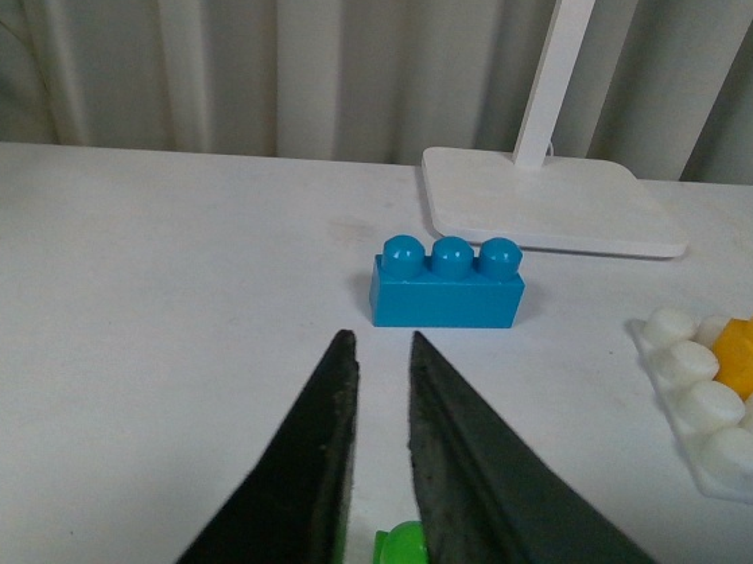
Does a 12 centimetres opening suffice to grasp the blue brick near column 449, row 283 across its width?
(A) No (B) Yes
B
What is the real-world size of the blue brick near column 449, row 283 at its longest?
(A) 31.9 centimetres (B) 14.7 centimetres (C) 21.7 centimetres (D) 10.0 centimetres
D
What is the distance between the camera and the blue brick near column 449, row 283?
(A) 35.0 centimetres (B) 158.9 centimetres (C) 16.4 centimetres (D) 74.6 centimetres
A
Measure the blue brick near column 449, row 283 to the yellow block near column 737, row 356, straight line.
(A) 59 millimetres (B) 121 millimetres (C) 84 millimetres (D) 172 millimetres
D
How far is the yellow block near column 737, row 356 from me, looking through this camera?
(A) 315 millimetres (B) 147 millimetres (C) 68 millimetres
A
